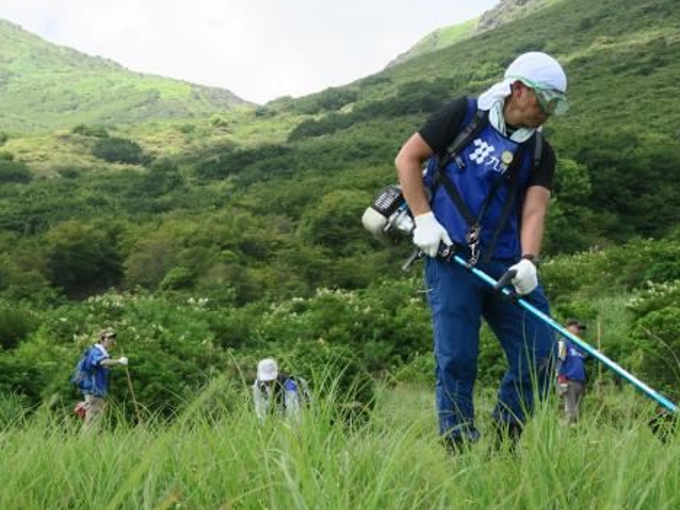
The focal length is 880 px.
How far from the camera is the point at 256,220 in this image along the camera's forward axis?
116ft

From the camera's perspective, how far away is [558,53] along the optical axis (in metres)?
75.1

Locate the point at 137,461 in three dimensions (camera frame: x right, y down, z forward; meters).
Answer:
(-0.53, 0.54, 2.33)

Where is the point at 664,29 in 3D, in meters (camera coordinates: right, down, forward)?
(25.89, -17.97, 69.04)

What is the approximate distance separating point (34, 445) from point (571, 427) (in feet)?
5.07

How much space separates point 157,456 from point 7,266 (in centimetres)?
2841

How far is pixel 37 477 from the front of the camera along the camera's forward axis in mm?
2154

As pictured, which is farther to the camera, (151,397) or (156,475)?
(151,397)

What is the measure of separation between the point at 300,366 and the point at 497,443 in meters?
6.89

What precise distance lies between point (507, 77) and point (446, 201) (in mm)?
565

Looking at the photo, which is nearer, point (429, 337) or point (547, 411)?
point (547, 411)

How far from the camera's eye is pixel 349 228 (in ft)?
107

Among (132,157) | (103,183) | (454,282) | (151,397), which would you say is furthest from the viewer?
(132,157)

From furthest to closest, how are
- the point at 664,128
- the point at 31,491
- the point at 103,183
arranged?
the point at 103,183, the point at 664,128, the point at 31,491

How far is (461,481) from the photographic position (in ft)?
6.90

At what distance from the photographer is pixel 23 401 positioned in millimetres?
10105

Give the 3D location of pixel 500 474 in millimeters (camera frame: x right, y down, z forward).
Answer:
(395, 540, 2152)

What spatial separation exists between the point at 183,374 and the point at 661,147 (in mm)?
29806

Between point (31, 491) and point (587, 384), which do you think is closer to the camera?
point (31, 491)

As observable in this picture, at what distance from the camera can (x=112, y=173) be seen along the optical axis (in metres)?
64.8

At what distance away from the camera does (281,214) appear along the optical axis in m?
38.1

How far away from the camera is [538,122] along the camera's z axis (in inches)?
140

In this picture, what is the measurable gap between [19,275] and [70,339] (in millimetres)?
10128
